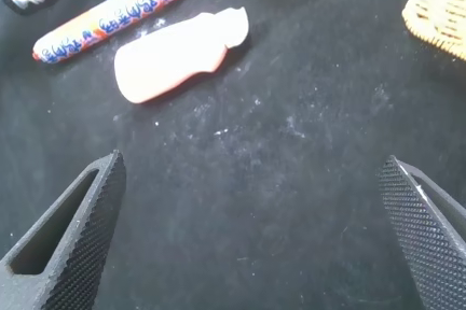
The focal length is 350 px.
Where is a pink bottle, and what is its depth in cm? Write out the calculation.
Pixel: (179, 52)
Endpoints: (118, 80), (248, 23)
Size in pixels = √((248 − 118)² + (80 − 23)²) = 142 px
Physical size ≈ 11.8 cm
Depth = focal length × physical size ÷ size in pixels = 350 × 11.8 ÷ 142 = 29.1 cm
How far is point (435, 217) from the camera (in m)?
0.093
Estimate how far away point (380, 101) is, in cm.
23.3
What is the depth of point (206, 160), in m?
0.267
